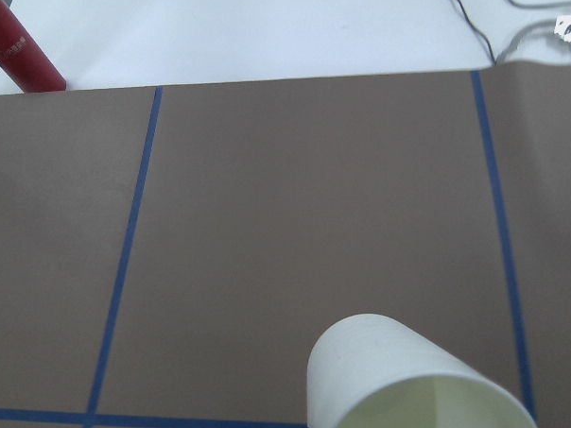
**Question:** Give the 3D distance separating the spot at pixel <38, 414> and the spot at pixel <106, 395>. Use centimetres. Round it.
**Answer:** 7 centimetres

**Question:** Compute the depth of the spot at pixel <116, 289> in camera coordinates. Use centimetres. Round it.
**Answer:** 47 centimetres

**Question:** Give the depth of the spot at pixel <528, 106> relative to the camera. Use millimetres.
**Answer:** 513 millimetres

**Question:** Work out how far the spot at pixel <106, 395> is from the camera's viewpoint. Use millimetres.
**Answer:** 420 millimetres

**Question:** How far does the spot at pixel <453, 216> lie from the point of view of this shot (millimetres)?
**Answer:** 466 millimetres

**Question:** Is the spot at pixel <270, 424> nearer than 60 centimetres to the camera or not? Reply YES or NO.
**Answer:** YES

